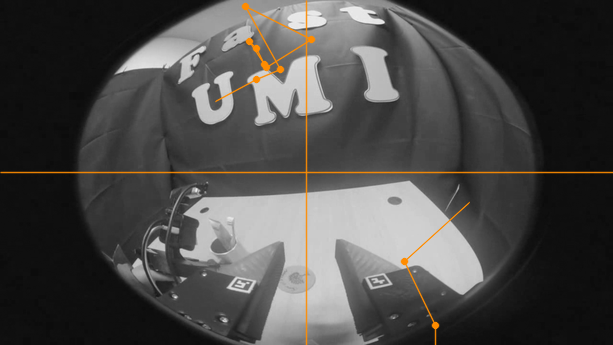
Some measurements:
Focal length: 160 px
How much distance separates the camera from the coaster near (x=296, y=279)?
~286 mm.
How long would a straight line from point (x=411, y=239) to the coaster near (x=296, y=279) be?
~320 mm.
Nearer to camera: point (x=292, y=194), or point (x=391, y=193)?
Point (x=391, y=193).
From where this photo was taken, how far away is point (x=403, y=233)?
~352 mm.
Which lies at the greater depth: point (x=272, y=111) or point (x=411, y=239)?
Point (x=272, y=111).
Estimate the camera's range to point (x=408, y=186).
~558 mm.
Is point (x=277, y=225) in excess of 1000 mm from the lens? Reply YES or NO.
NO.
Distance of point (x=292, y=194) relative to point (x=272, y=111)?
~435 mm.
